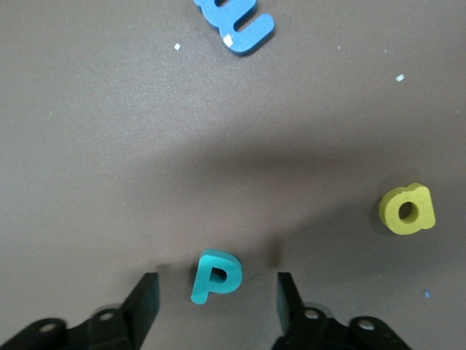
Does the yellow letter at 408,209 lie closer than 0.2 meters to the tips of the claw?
Yes
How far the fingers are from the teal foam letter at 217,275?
1.0 centimeters
